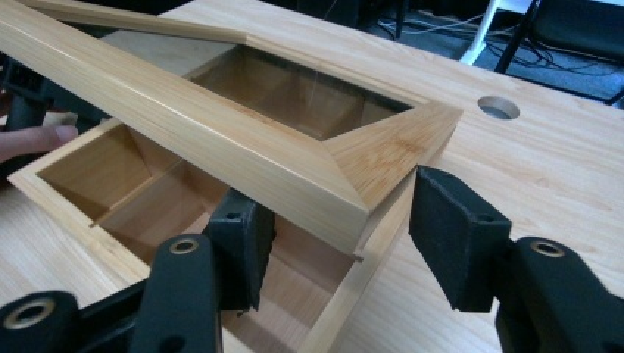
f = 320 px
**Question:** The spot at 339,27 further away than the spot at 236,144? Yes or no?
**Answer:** yes

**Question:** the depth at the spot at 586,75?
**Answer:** 60.7 in

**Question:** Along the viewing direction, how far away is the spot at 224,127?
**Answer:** 3.6 in

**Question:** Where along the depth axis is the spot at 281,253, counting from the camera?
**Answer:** 9.4 in

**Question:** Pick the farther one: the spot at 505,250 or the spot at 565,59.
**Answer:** the spot at 565,59

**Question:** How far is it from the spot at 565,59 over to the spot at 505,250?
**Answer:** 82.5 in

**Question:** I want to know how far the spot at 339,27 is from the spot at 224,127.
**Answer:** 19.8 in

